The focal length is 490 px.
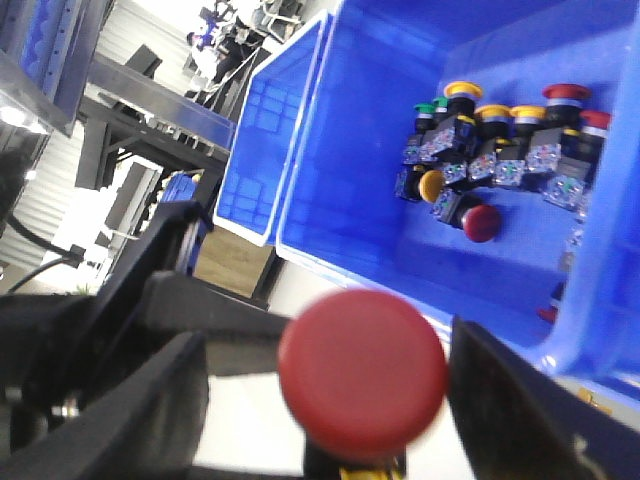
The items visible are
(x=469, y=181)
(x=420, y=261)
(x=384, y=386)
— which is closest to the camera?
(x=384, y=386)

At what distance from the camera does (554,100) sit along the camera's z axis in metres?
0.428

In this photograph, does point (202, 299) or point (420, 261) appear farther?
point (420, 261)

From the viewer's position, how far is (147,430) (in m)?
0.082

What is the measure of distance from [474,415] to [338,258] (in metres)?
0.497

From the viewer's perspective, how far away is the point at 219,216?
3.329 ft

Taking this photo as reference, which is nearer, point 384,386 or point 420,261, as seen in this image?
point 384,386

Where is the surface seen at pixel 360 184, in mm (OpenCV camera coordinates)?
(55, -56, 620)

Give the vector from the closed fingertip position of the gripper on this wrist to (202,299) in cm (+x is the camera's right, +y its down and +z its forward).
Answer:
(-4.1, -0.8, 4.9)

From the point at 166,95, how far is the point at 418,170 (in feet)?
2.129

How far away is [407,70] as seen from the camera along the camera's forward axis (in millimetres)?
633

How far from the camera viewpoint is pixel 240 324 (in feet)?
0.534

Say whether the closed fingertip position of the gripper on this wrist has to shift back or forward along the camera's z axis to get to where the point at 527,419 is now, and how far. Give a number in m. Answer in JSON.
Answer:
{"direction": "back", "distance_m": 0.039}

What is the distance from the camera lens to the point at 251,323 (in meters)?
0.163

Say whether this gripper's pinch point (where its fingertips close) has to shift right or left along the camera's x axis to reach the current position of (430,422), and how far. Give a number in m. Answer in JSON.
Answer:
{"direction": "right", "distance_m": 0.020}

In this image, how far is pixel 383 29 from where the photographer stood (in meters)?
0.611

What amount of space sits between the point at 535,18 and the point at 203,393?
0.538 m

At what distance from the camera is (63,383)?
144 mm

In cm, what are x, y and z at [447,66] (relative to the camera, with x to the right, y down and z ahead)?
(16.9, -21.0, 64.0)

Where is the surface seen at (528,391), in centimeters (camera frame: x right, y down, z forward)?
(3.5, 2.7, 8.2)

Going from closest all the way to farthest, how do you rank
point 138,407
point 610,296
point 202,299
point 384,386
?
point 138,407 → point 384,386 → point 202,299 → point 610,296

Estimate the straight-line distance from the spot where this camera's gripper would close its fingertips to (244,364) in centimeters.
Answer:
6.4

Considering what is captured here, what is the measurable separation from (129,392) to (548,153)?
1.368 ft

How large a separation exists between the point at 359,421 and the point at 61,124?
857 mm

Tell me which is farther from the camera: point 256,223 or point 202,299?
point 256,223

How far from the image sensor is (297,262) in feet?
1.678

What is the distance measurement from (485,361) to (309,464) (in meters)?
0.068
